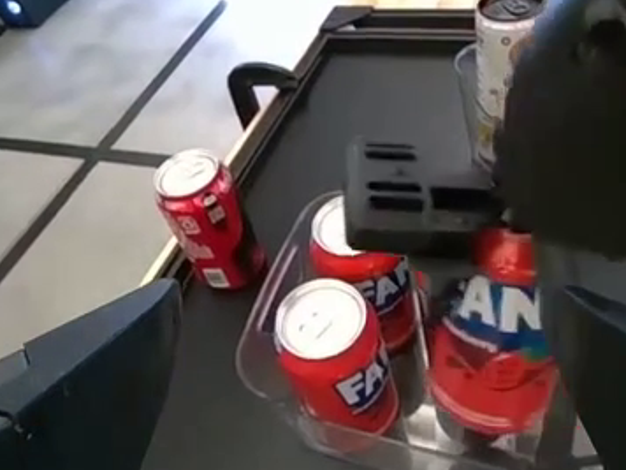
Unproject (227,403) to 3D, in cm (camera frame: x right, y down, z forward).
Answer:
(-6.7, 13.3, 45.7)

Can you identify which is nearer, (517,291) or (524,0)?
(517,291)

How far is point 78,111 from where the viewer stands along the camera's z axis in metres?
2.298

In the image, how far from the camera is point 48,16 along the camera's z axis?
2902 mm

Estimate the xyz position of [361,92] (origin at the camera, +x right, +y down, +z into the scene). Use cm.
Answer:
(5.9, -17.4, 69.0)

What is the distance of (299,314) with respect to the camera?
33.7 cm

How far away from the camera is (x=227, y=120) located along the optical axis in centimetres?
204.5

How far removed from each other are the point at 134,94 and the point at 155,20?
603 mm

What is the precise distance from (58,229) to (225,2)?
1.408 meters

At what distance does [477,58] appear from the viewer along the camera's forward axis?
0.489 meters

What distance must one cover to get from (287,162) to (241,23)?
2.064 meters

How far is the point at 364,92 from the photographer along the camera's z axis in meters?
0.688

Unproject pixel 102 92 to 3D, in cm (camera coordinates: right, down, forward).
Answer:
(-87.6, -59.5, 235.1)

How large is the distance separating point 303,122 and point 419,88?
5.65 inches

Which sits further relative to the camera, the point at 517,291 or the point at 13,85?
the point at 13,85

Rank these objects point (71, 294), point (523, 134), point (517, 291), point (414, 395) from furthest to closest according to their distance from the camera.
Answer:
point (71, 294) > point (414, 395) > point (517, 291) > point (523, 134)

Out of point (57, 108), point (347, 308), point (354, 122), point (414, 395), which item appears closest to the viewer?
point (347, 308)

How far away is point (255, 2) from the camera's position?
8.504ft

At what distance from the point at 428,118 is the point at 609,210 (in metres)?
0.517

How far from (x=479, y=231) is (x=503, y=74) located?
294 millimetres

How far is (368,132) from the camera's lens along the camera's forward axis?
637 mm

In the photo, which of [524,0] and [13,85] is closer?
[524,0]

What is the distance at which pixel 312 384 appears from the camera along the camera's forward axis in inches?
13.08
